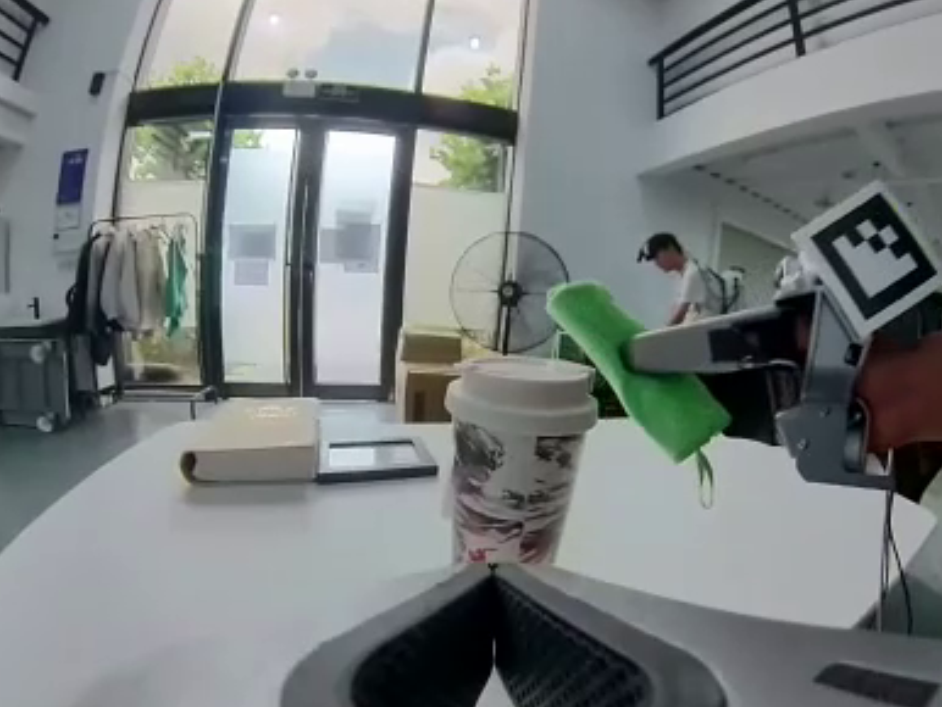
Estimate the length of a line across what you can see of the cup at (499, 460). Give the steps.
True span: about 6.7 cm
Endpoints: (455, 460), (577, 460)
Span in pixels = 577 - 455 = 122 px
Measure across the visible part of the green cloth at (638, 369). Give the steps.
True span: about 14.5 cm
Endpoints: (561, 286), (706, 441)
Span in pixels = sqrt((706 - 561)^2 + (441 - 286)^2) = 212 px
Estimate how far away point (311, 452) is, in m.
0.408
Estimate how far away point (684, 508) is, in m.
0.427
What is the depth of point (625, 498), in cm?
45.1
